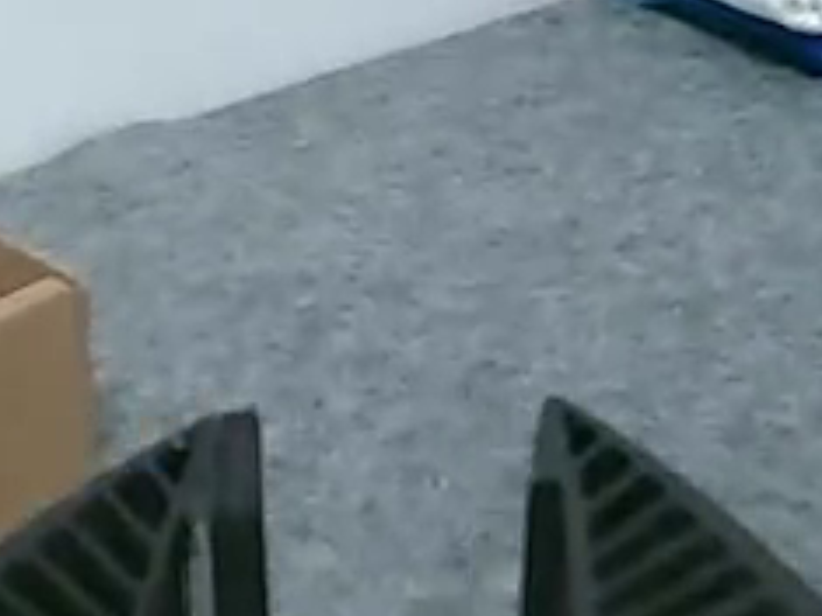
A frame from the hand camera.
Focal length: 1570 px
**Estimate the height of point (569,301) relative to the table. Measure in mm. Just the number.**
0

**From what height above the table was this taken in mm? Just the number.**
252

